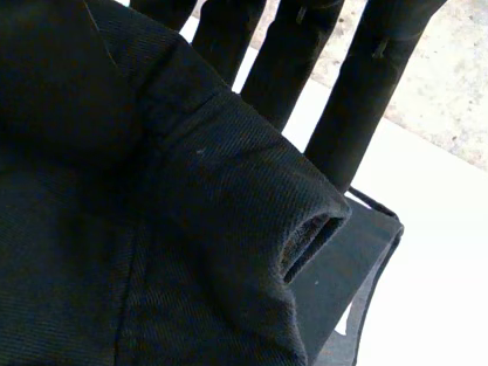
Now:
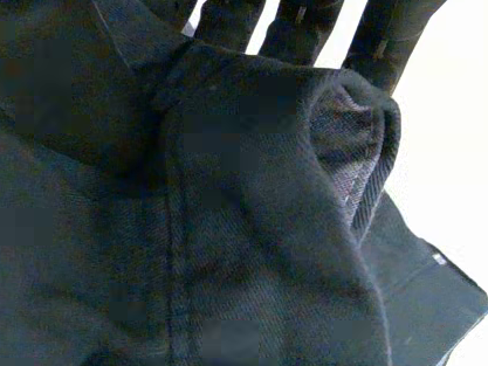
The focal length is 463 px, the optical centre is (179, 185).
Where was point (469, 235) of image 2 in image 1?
[390, 170]
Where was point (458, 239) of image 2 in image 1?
[380, 176]
